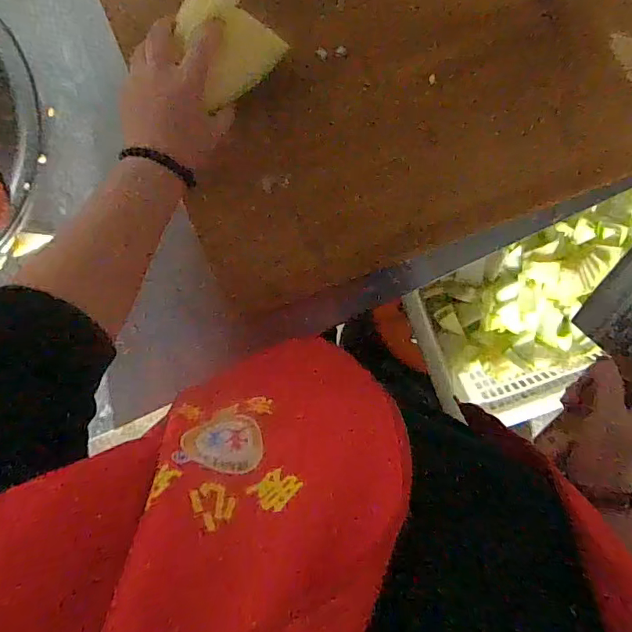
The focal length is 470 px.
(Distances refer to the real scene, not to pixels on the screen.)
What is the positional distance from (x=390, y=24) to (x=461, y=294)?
0.452 m

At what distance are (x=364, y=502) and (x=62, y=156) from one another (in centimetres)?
51.1

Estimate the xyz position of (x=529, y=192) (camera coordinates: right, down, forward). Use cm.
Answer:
(24.3, -14.0, 49.1)

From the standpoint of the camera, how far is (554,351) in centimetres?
74.3

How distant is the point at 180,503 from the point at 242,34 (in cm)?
40.9

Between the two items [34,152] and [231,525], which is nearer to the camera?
[231,525]

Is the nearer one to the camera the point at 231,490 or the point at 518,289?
the point at 231,490

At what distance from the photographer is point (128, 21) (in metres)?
0.473

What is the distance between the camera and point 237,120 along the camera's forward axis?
465mm

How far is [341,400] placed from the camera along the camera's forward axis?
0.281 metres

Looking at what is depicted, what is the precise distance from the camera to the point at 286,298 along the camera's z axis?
53.2cm

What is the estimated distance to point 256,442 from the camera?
9.35 inches

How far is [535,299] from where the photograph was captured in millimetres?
725

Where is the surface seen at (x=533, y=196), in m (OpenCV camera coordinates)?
(0.248, -0.136, 0.492)

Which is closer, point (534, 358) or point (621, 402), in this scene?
point (621, 402)

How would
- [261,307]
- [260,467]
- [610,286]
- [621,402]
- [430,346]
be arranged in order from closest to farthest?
[260,467] → [621,402] → [610,286] → [261,307] → [430,346]

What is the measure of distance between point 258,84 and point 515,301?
517 mm

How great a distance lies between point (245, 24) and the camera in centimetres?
42.2

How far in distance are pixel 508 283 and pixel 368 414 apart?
0.564 m

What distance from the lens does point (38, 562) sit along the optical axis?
18.0cm

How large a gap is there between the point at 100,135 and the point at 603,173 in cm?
55.7

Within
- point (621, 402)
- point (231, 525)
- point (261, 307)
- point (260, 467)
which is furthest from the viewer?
point (261, 307)

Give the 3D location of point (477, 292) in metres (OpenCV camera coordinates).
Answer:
(0.278, -0.043, 0.764)
